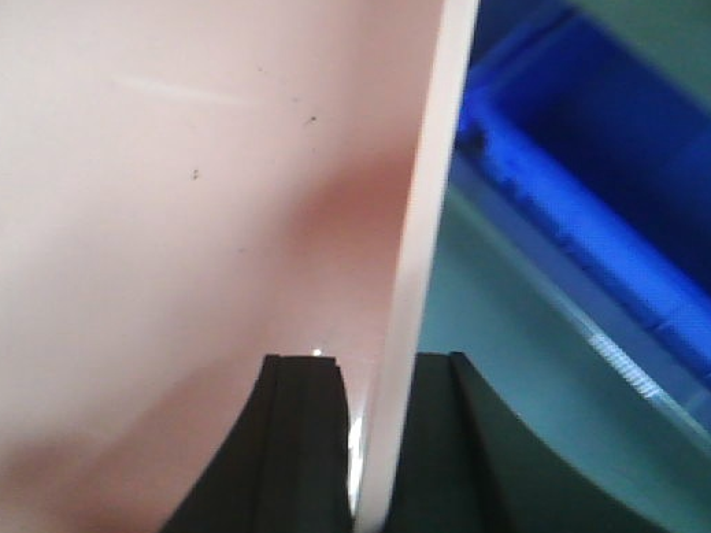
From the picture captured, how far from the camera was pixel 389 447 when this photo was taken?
3.54 inches

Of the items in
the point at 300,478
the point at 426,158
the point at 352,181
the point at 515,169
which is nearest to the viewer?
the point at 300,478

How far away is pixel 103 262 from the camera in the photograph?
20.0cm

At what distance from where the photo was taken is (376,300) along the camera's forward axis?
0.198 m

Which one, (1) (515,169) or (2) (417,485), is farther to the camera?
(1) (515,169)

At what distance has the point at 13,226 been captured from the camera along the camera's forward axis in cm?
20.7

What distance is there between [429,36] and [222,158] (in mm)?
74

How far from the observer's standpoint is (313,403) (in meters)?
0.094

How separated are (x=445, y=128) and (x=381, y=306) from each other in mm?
79

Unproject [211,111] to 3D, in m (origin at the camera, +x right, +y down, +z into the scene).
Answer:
(-0.042, -0.045, 0.194)

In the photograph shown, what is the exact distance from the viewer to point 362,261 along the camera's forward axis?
194 millimetres

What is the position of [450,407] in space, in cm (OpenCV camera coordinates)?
(1.3, 2.0, 9.7)

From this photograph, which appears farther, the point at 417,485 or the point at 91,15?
the point at 91,15

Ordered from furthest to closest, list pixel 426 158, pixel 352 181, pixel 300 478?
pixel 352 181 → pixel 426 158 → pixel 300 478

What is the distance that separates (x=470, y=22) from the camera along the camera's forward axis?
0.130 meters

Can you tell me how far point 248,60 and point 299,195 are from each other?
41 mm

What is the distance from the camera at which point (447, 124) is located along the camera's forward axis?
0.424 feet

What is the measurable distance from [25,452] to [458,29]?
0.172 meters

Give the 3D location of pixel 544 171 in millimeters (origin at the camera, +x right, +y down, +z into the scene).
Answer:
(222, -111, 791)

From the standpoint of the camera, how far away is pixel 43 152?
0.204 metres

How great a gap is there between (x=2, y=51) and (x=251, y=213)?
0.312ft

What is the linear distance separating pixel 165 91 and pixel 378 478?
147mm
